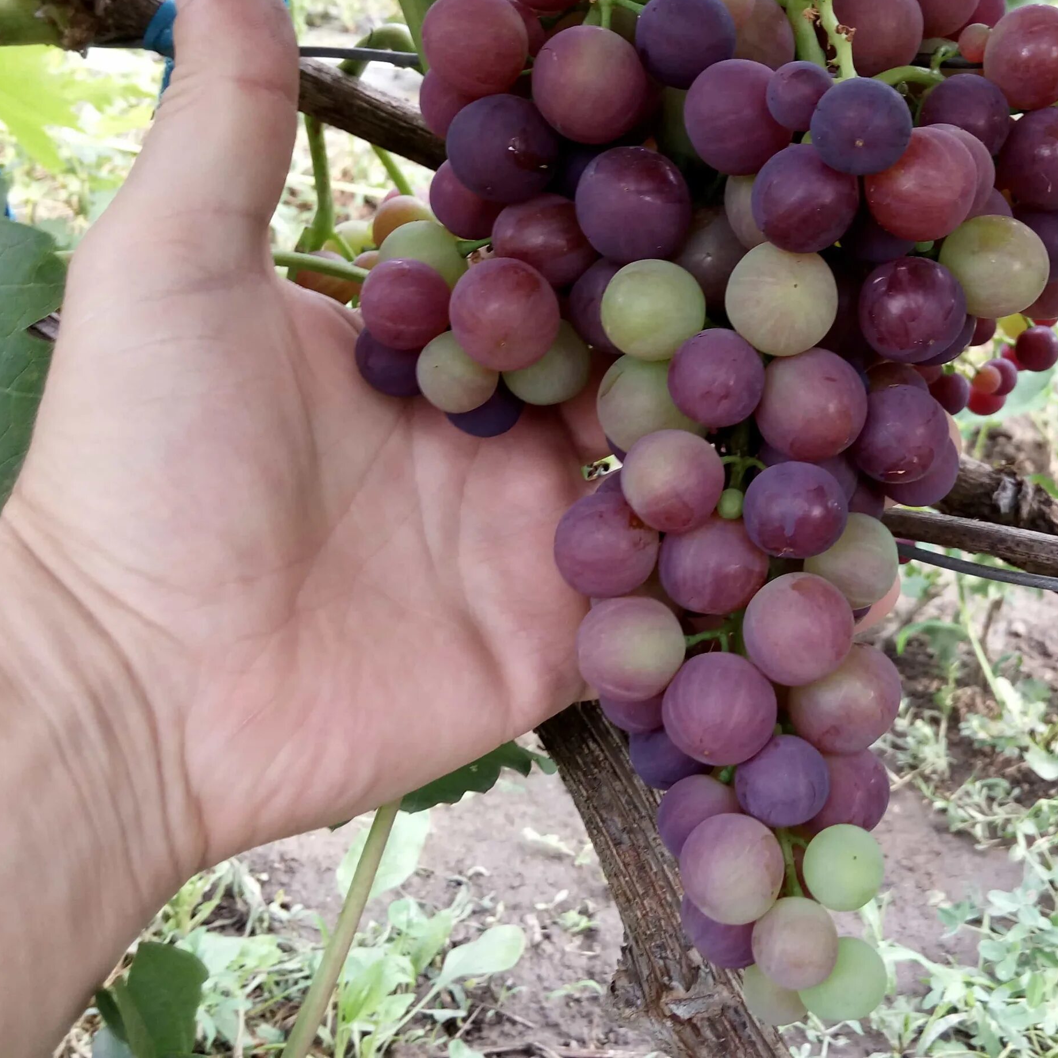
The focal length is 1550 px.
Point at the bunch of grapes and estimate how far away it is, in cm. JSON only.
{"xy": [746, 321], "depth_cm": 28.0}
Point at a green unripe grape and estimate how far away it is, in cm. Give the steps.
Position in the image: (996, 264)
Edges: (950, 233), (1039, 292)
Size in pixels = sqrt((1039 - 950)^2 + (292 - 233)^2) = 107 px
True size ≈ 2.0 cm
Distance = focal length * true size / size in pixels = 1550 * 2.0 / 107 = 29.0 cm
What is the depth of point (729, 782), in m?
0.294
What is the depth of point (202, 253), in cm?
32.5
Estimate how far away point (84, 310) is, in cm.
31.8
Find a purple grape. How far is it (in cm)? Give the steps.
Position in the image: (718, 710)
Edges: (668, 687), (774, 732)
Size in pixels = sqrt((774 - 668)^2 + (732 - 687)^2) = 115 px
True size ≈ 2.1 cm
Distance = focal length * true size / size in pixels = 1550 * 2.1 / 115 = 28.3 cm
